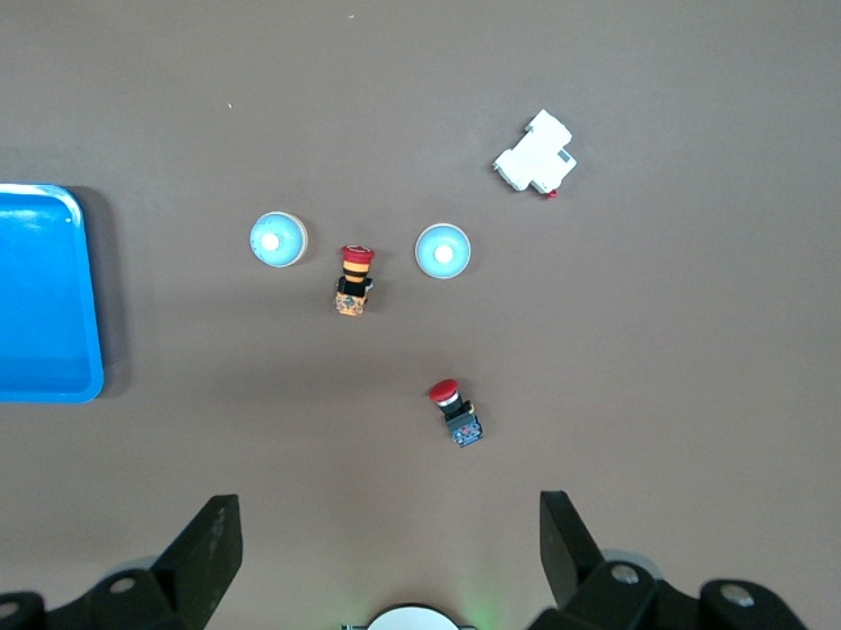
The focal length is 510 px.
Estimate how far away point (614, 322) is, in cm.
61.1
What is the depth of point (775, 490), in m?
0.650
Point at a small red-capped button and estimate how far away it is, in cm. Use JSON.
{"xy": [352, 281], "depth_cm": 58.6}
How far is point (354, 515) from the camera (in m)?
0.678
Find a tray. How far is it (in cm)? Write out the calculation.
Location: (46, 295)
Opposite edges: (52, 185), (52, 402)
Size in the image = 402 − 185 = 217 px
True size ≈ 26.3 cm
Depth = focal length × true size / size in the image = 510 × 26.3 / 217 = 61.8 cm
